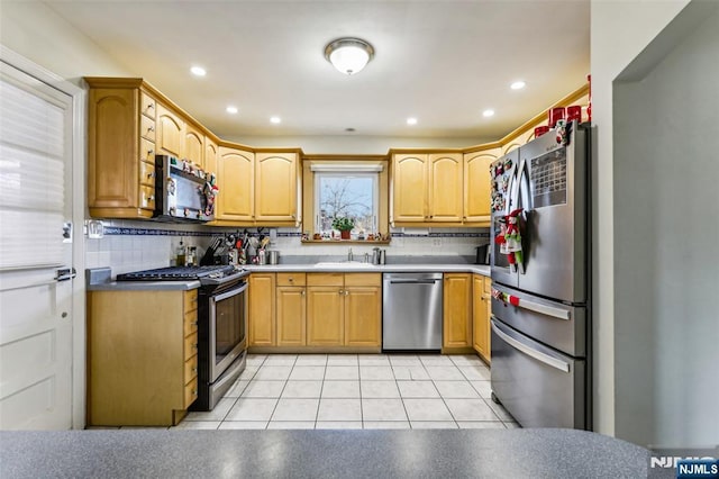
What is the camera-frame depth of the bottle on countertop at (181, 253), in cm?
337.3
